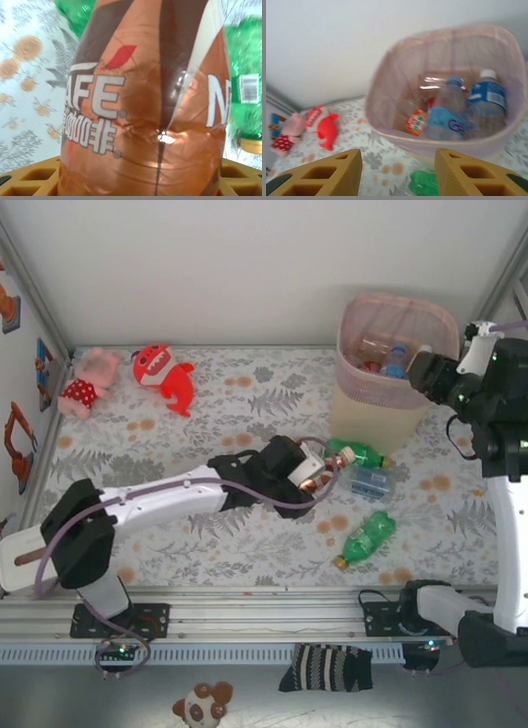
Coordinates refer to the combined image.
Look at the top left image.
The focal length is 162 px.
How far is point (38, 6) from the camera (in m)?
0.249
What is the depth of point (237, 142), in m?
0.214
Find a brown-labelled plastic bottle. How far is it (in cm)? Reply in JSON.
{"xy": [147, 102], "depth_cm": 5.2}
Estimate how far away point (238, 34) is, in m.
0.181
